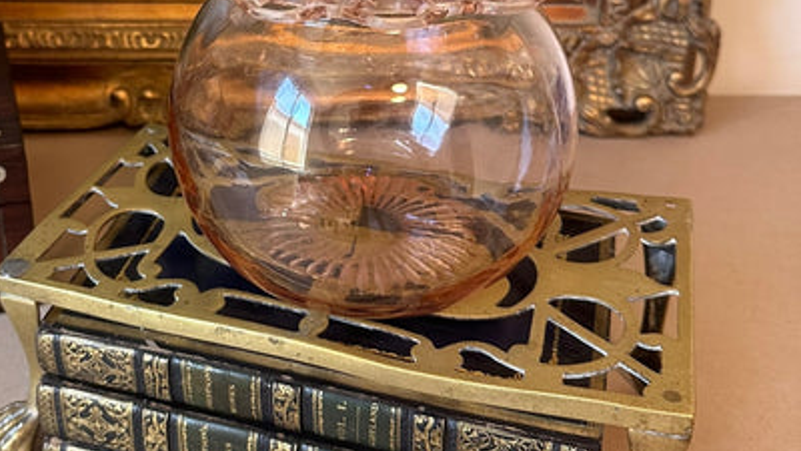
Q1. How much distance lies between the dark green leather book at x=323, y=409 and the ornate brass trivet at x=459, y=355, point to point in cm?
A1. approx 4.7 centimeters

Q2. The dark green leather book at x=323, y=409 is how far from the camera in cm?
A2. Close to 57.6 centimeters.

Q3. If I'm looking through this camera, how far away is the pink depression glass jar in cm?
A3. Somewhere near 59.0 centimeters.

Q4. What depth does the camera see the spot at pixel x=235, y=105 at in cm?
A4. Close to 59.3 centimeters.

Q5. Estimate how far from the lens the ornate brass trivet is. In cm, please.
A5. It's roughly 57.1 centimeters from the lens.

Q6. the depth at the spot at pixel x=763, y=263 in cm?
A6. 74.5 centimeters from the camera.

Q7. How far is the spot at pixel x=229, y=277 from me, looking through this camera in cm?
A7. Roughly 61.4 centimeters.

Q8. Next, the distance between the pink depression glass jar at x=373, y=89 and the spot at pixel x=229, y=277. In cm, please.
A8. It comes to 8.4 centimeters.

